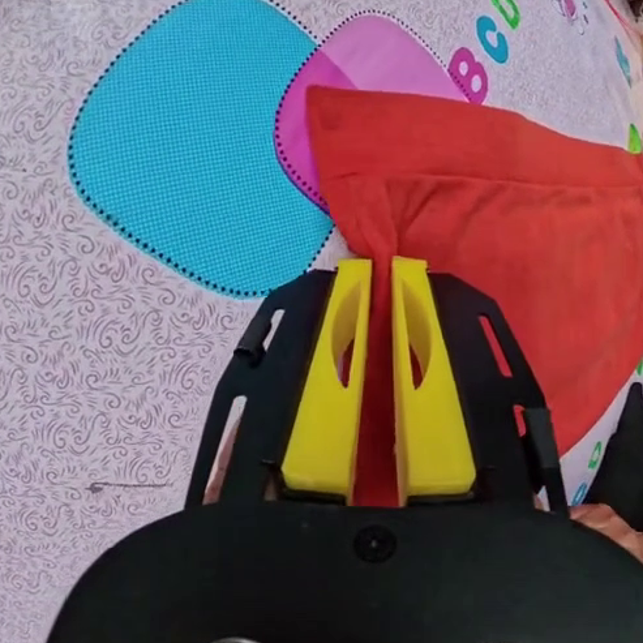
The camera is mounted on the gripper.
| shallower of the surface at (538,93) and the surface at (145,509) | The surface at (145,509) |
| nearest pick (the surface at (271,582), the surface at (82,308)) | The surface at (271,582) |
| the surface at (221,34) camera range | 12.4 cm |
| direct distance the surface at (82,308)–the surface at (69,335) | 1.2 cm |
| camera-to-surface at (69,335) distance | 12.3 cm |
